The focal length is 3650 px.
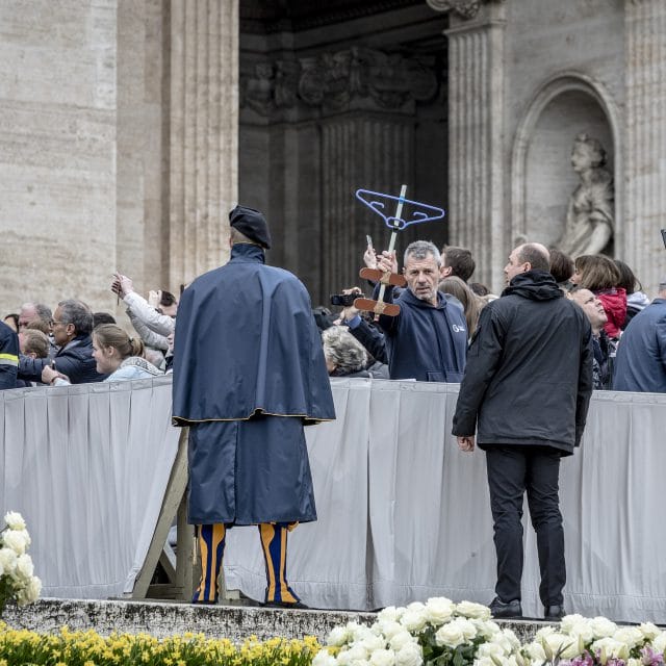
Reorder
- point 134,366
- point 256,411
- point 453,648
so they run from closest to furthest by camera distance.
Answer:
point 453,648, point 256,411, point 134,366

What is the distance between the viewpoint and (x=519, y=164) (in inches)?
1486

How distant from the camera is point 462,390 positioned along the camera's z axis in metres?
17.6

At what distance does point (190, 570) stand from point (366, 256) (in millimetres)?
2041

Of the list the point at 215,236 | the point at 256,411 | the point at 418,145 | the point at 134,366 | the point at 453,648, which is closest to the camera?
the point at 453,648

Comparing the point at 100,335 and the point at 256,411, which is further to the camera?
the point at 100,335

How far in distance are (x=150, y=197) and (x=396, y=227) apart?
13426 mm

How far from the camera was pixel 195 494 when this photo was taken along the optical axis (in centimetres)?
1685

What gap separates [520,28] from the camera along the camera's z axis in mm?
37778

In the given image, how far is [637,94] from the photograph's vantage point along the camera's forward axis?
35.6 metres

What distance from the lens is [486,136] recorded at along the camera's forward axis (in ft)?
125

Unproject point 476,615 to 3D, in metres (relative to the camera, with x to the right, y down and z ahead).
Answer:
(0.51, 1.00, 12.91)

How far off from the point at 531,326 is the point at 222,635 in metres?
2.44

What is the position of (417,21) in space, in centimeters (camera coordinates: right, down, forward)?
(107, -393, 4607)

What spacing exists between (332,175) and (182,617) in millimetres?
30256

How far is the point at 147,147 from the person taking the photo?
32864 mm

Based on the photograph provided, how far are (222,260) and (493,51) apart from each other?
605 centimetres

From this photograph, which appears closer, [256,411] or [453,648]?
[453,648]

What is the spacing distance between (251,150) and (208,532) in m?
30.7

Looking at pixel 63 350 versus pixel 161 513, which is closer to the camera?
pixel 161 513

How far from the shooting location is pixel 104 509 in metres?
19.2

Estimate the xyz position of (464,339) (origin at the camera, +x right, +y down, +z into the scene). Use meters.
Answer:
(0.72, 0.04, 19.95)

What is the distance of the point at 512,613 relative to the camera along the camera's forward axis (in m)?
17.2
